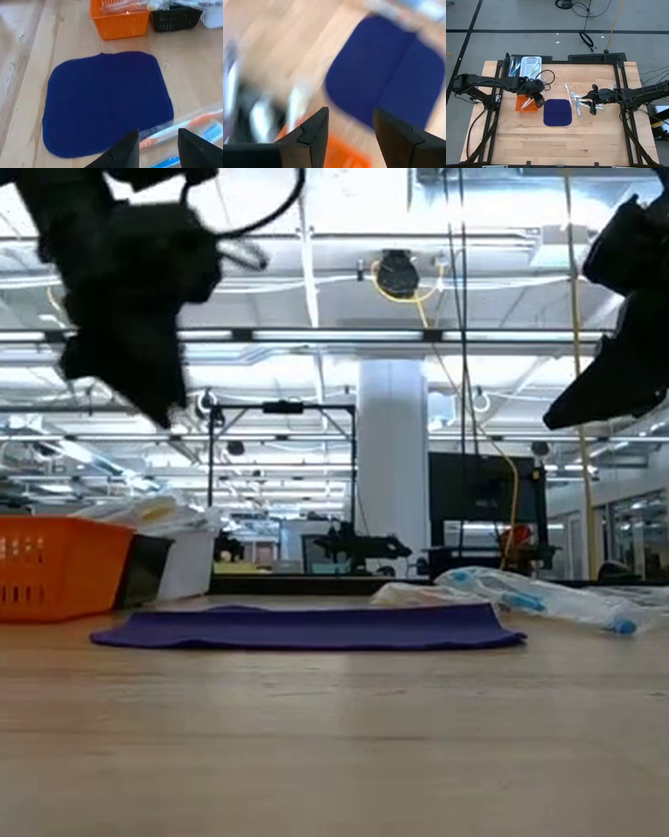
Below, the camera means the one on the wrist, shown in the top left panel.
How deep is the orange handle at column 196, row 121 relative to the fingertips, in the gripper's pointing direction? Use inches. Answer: Around 5.3 inches
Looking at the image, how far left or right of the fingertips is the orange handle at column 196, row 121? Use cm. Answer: Right by 6.8 centimetres
